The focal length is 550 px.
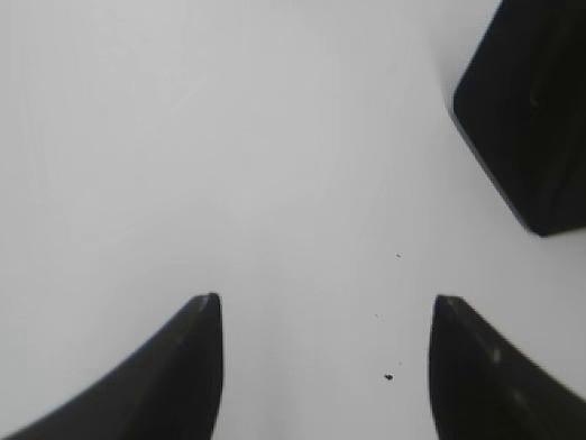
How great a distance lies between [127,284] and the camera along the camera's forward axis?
1.278ft

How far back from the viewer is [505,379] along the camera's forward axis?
84 millimetres

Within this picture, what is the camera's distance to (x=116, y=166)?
17.84 inches

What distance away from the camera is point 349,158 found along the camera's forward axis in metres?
0.48

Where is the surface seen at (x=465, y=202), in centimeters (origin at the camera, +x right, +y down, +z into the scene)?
(14.5, -1.5, 45.7)

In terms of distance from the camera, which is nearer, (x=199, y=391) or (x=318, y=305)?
(x=199, y=391)

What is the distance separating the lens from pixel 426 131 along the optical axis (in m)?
0.51

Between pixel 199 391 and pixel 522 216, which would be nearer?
pixel 199 391

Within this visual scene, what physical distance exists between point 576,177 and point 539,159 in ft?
0.10

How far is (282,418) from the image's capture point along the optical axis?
0.34m

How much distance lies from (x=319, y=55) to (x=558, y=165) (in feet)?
0.91

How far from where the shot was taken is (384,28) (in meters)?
0.60

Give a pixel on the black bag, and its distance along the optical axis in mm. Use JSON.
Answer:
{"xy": [568, 94], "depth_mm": 355}

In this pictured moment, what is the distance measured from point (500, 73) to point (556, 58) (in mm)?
65

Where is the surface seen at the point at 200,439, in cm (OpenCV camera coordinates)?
(-1.7, 4.1, 10.7)

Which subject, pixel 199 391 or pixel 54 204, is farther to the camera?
pixel 54 204

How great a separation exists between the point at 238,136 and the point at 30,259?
0.626 ft

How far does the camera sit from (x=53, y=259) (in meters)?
0.40
